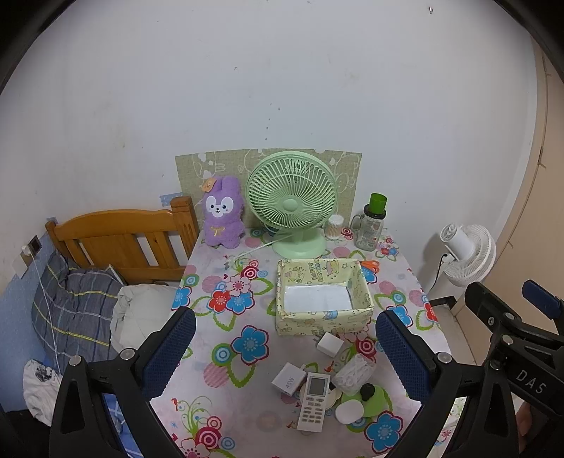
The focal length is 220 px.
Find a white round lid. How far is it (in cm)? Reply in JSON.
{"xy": [351, 410], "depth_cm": 30.1}
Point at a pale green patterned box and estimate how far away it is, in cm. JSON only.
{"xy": [320, 271], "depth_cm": 52.8}
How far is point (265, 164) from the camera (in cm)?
44.5
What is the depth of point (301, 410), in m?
0.306
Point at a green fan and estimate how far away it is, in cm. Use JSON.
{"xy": [290, 193], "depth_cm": 46.1}
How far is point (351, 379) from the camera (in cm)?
35.3
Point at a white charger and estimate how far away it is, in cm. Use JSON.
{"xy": [288, 379], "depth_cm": 35.8}
